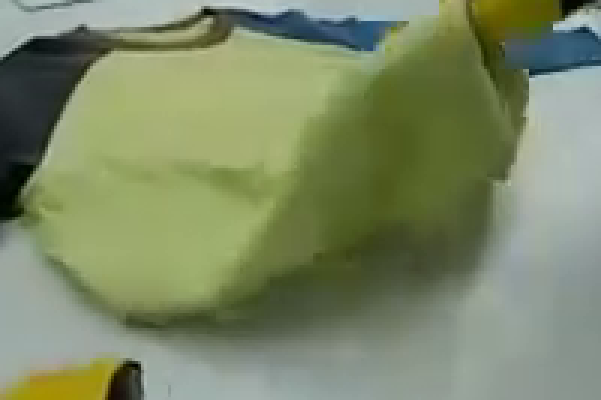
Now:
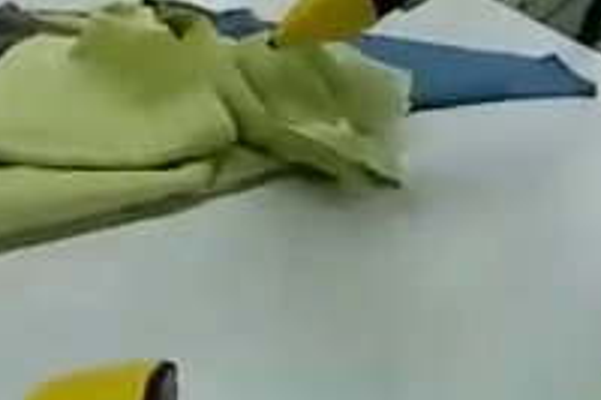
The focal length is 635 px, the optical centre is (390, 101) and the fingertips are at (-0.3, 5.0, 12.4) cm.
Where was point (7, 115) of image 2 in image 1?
[99, 130]
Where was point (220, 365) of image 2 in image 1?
[292, 366]
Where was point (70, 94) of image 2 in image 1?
[153, 106]
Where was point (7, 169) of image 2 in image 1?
[108, 180]
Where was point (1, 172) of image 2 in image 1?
[103, 183]
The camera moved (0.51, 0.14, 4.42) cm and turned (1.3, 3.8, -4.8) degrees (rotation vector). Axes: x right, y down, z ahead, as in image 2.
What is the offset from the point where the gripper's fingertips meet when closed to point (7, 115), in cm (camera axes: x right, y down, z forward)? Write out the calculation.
Match in image 1: (99, 130)
Lens distortion: too large to triangulate
Depth by eye ≈ 27.2 cm
Right of the camera ≈ -18.9 cm
Down from the camera ≈ 0.7 cm
From the fingertips = (right, down, depth) - fingertips = (-18.9, 0.7, 27.2) - (-0.3, 5.0, 12.4) = (-18.6, -4.3, 14.8) cm
Between the fingers? no
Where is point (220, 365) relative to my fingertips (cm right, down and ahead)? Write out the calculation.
Match in image 1: (292, 366)
Lens distortion: too large to triangulate
Depth by eye ≈ 20.1 cm
Right of the camera ≈ -5.9 cm
Down from the camera ≈ 9.1 cm
From the fingertips = (right, down, depth) - fingertips = (-5.9, 9.1, 20.1) - (-0.3, 5.0, 12.4) = (-5.6, 4.1, 7.7) cm
Between the fingers? no
